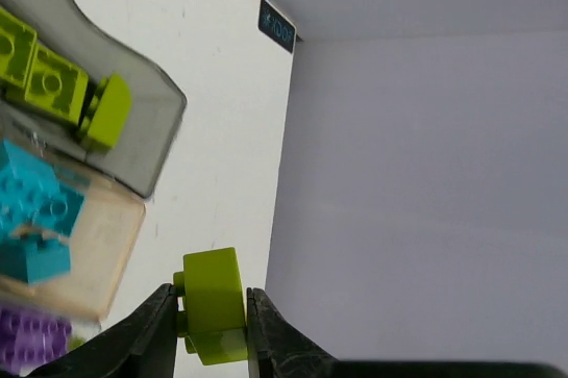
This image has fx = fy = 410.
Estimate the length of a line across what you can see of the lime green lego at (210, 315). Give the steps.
Physical size ≈ 4.2 cm
Edges: (203, 252), (216, 362)
Size in the image = √((216 − 203)² + (362 − 252)²) = 111 px
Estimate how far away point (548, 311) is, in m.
0.514
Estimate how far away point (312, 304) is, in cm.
66.7
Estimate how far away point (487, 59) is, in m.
0.509
